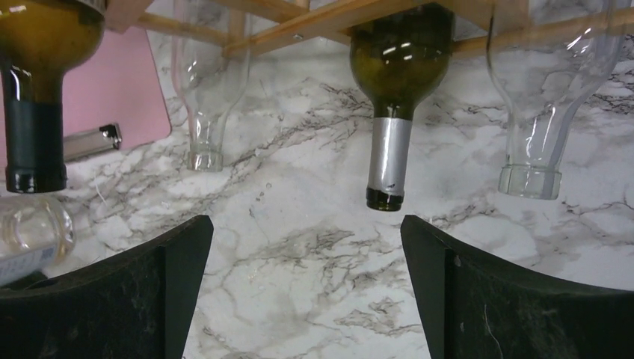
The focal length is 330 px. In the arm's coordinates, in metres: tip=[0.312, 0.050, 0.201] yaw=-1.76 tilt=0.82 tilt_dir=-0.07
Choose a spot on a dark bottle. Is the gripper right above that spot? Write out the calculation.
Dark bottle: at (33, 90)
Where the gripper would land: (337, 189)
Error right in the image ≈ -0.169 m
Error up in the image ≈ 0.074 m
Image right, in the arm's axes = (cos(yaw), sin(yaw)) = (cos(-1.76), sin(-1.76)) = (-0.188, -0.982)
Image up, in the arm's axes = (-sin(yaw), cos(yaw)) = (0.982, -0.188)
Move = error right × image right + error up × image up = -0.169 × (-0.188, -0.982) + 0.074 × (0.982, -0.188) = (0.104, 0.152) m
New position = tip + move = (0.312, 0.050) + (0.104, 0.152) = (0.416, 0.202) m
Length of the move = √(0.104² + 0.152²) = 0.184 m
Lined up (within 0.02 m)? 0.184 ≥ 0.02, so no
